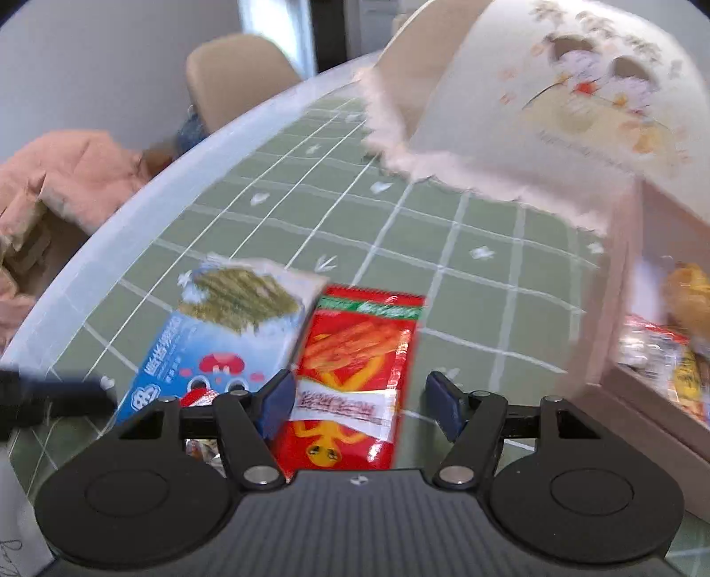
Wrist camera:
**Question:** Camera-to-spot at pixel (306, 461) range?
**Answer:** 13.0 centimetres

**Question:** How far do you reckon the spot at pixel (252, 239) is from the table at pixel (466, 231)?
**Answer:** 16.6 centimetres

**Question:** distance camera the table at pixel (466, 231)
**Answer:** 24.1 centimetres

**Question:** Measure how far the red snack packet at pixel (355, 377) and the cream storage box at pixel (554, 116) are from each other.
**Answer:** 28.9 centimetres

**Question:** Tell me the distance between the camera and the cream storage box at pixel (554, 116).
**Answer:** 23.3 centimetres

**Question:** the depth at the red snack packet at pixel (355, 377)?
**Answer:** 15.8 centimetres

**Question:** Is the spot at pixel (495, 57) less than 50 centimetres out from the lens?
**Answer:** yes

